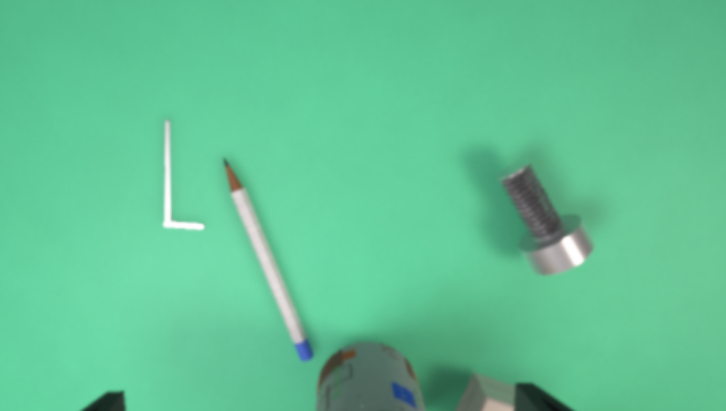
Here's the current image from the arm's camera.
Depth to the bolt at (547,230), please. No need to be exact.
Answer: Close to 329 millimetres.
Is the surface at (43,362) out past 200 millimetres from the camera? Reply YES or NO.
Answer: YES
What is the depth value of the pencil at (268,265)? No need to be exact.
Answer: 344 millimetres from the camera.
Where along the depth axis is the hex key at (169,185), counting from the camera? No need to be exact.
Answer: Its depth is about 336 millimetres.
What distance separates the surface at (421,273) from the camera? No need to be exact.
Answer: Close to 359 millimetres.
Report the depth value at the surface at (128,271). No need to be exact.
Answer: I'd say 349 millimetres.
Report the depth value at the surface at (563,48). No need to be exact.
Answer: I'd say 337 millimetres.
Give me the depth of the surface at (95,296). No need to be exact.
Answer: Its depth is about 351 millimetres.
